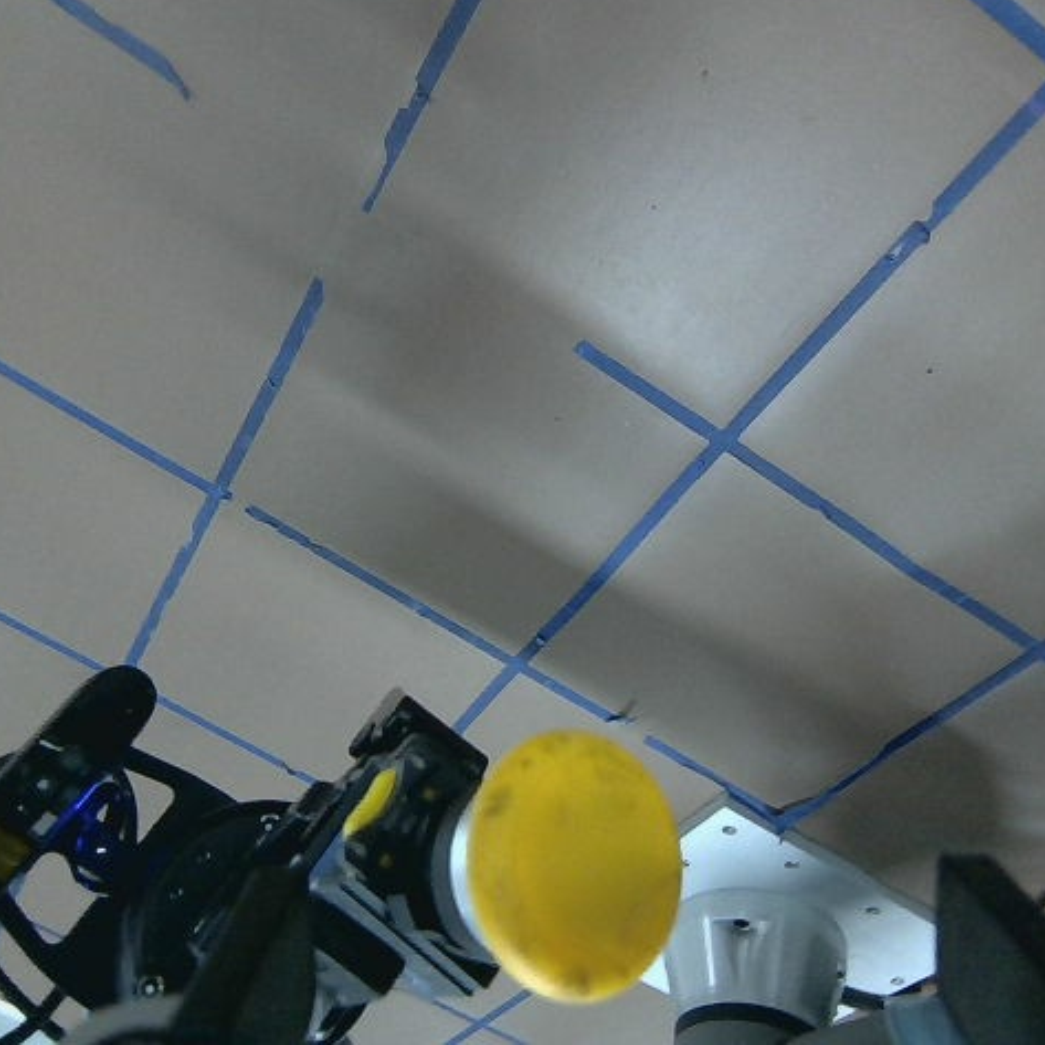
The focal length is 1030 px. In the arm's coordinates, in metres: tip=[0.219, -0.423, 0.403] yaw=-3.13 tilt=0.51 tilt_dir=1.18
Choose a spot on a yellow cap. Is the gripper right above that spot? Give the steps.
Yellow cap: pixel (573, 836)
Where the gripper would land: (742, 168)
Offset right in the picture ≈ -0.009 m
Offset up in the picture ≈ -0.007 m
Picture right, in the arm's axes = (cos(yaw), sin(yaw)) = (cos(-3.13), sin(-3.13)) = (-1.000, -0.012)
Picture up, in the arm's axes = (-sin(yaw), cos(yaw)) = (0.012, -1.000)
Move = offset right * picture right + offset up * picture up = -0.009 * (-1.000, -0.012) + (-0.007) * (0.012, -1.000) = (0.009, 0.007) m
Target = tip + move = (0.219, -0.423) + (0.009, 0.007) = (0.228, -0.416) m
Distance to move = sqrt(0.009^2 + 0.007^2) = 0.011 m
Lined up (within 0.02 m)? 0.011 < 0.02, so yes
